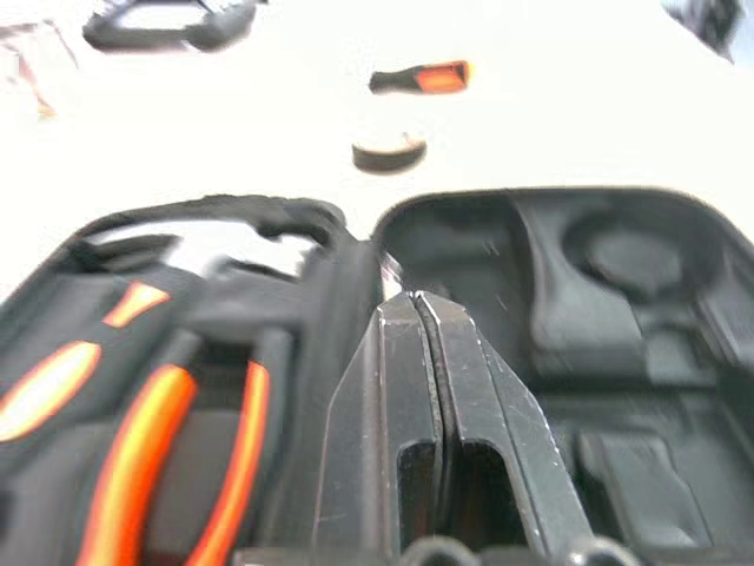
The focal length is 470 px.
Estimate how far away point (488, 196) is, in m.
0.209
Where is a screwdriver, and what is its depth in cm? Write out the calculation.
Position in the image: (443, 77)
Opposite edges: (369, 87), (469, 74)
Apparent size = sqrt((469 - 369)**2 + (87 - 74)**2) = 101 px
Actual size ~ 8.1 cm
Distance from the camera = focal length * actual size / apparent size = 470 * 8.1 / 101 = 37.7 cm
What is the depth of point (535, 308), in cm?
16.5
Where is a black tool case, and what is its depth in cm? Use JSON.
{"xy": [590, 421], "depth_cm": 14.2}
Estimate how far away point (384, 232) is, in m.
0.201
